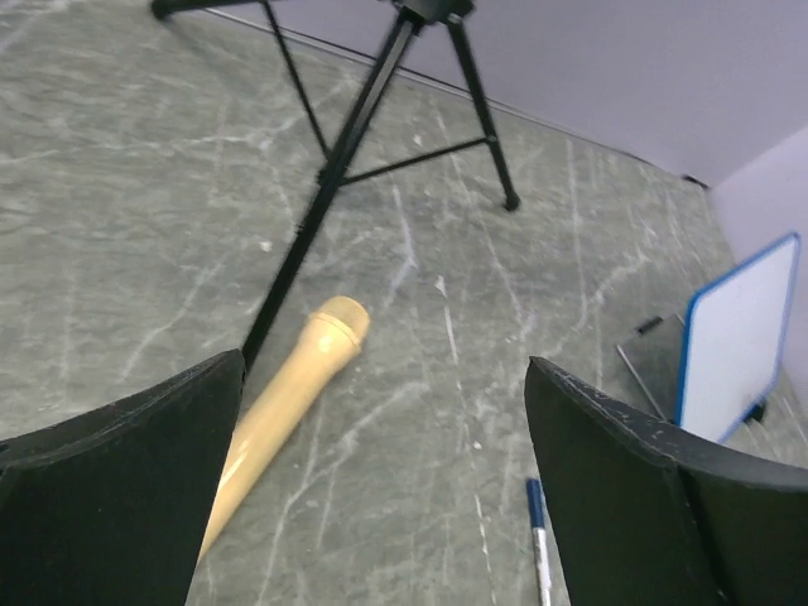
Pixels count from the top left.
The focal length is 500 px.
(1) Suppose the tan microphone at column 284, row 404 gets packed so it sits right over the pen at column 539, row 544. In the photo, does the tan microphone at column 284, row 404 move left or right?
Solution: right
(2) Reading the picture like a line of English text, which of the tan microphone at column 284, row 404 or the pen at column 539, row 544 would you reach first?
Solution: the tan microphone
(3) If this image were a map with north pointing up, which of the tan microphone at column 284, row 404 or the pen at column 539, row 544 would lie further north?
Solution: the tan microphone
